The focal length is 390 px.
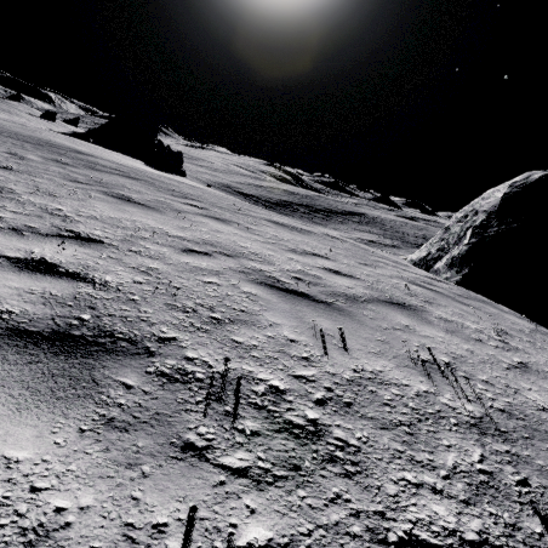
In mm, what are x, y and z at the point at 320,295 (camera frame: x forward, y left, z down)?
(4562, -546, 231)

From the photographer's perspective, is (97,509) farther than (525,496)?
No

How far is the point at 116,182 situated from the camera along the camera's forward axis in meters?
8.91

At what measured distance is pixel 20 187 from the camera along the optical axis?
5572 mm

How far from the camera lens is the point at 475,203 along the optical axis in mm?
12631

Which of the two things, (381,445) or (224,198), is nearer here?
(381,445)

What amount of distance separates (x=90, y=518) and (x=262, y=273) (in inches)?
140

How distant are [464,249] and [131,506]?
11358 millimetres

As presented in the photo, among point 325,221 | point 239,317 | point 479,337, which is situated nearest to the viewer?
point 239,317

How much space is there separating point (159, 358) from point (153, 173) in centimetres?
1302

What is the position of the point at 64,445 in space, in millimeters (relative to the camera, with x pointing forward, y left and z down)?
(1560, 801, 649)

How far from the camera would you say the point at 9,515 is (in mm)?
1248

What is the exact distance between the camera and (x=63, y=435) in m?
1.60

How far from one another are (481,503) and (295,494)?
1002 millimetres

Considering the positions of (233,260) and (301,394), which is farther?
(233,260)

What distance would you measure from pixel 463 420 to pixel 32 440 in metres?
2.55

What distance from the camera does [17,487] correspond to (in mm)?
1340

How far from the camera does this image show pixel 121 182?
359 inches

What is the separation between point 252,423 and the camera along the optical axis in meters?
2.04

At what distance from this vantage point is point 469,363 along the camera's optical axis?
388 cm

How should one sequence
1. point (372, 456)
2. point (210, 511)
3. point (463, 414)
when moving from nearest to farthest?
point (210, 511) → point (372, 456) → point (463, 414)

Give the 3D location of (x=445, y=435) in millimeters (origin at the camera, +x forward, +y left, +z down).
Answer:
(2480, -1058, 985)

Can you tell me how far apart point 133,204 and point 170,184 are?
5.01 meters
